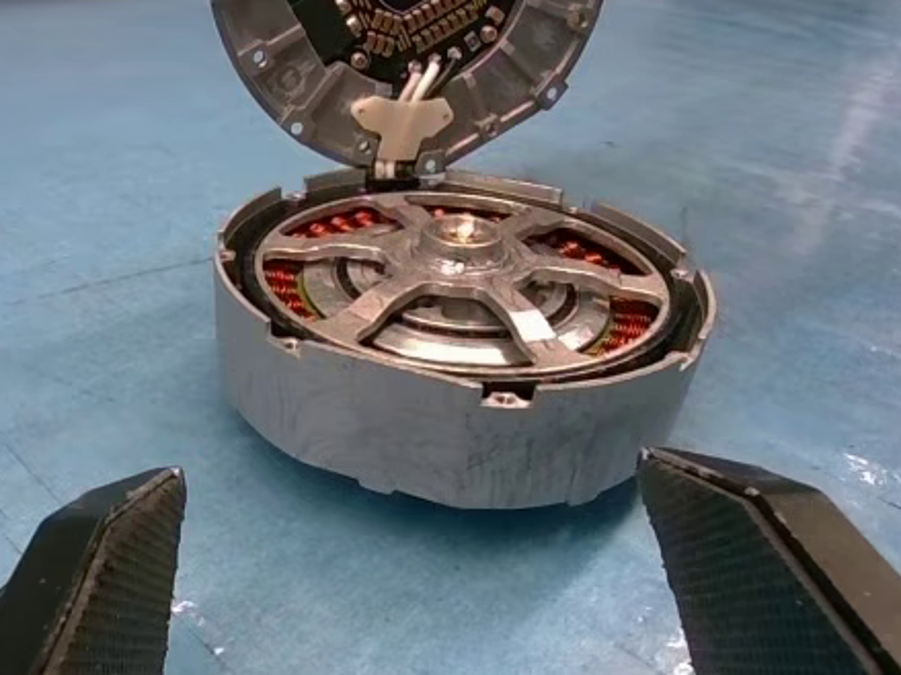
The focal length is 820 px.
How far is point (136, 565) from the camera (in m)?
0.087
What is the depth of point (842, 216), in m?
0.249
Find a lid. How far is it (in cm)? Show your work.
Position in the image: (405, 17)
Endpoints: (218, 28), (592, 28)
Span in the image = 592 − 218 = 374 px
Physical span ≈ 8.0 cm
Depth = focal length × physical span ÷ span in the image = 820 × 8.0 ÷ 374 = 17.5 cm
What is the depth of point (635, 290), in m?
0.147
